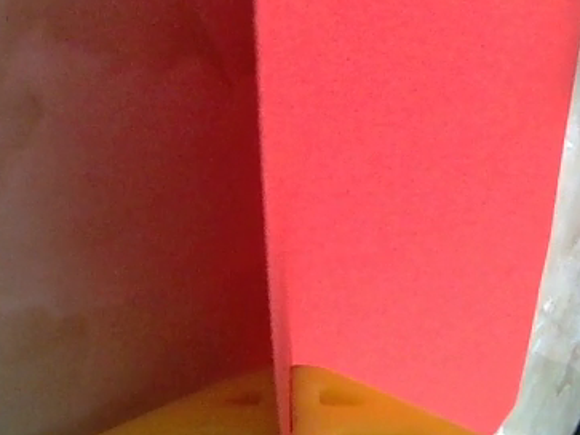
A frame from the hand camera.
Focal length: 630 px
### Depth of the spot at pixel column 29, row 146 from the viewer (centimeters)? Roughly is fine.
6cm.

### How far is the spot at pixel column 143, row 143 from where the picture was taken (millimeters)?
72mm.

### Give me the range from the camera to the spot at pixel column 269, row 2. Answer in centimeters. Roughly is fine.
9cm.

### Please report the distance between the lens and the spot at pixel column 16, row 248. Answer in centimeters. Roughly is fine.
6cm.

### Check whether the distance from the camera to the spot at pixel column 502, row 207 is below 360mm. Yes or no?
Yes.

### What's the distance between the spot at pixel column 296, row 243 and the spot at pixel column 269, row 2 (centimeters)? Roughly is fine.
4cm.

